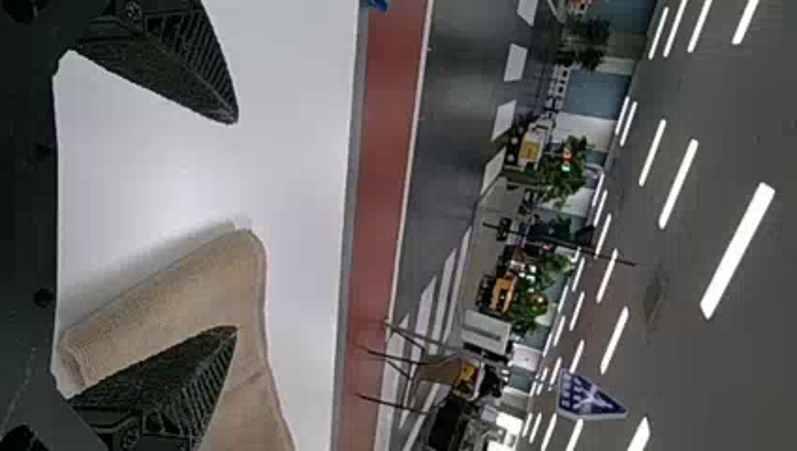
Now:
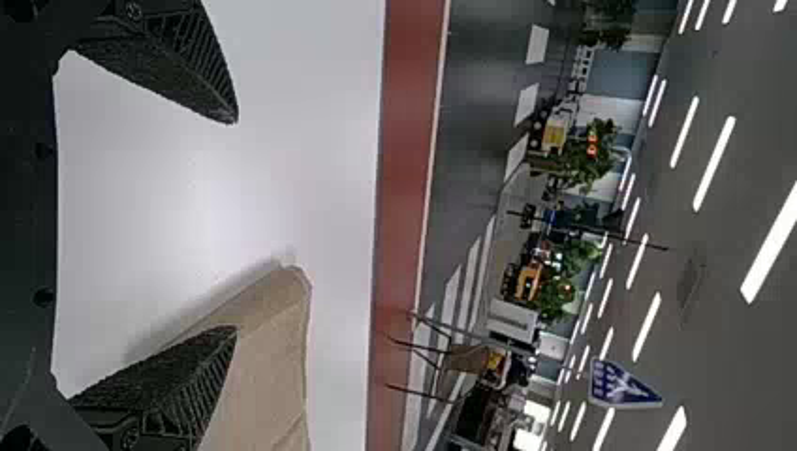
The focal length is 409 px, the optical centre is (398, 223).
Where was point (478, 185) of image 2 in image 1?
[455, 196]
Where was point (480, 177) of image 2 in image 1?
[457, 189]
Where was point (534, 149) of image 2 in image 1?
[511, 164]
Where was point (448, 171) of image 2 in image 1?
[425, 183]
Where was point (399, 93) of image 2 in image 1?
[378, 105]
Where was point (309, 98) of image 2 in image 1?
[281, 118]
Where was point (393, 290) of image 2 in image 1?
[368, 299]
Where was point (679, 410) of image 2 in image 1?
[643, 421]
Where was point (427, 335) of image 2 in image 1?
[401, 346]
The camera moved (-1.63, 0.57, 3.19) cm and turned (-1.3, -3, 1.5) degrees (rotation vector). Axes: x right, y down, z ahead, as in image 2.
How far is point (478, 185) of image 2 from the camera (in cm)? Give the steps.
Match in image 1: (455, 196)
Lens distortion: small
Corrected for the turn = (455, 196) rotated by (1.3, 3, -1.5) degrees = (476, 185)
Shift in x = 476 - 478 = -2 px, too small to triangulate
Depth by eye ≈ 524.3 cm
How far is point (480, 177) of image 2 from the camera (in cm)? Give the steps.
Match in image 1: (457, 189)
Lens distortion: small
Corrected for the turn = (457, 189) rotated by (1.3, 3, -1.5) degrees = (478, 177)
Shift in x = 478 - 480 = -2 px, too small to triangulate
Depth by eye ≈ 521.9 cm
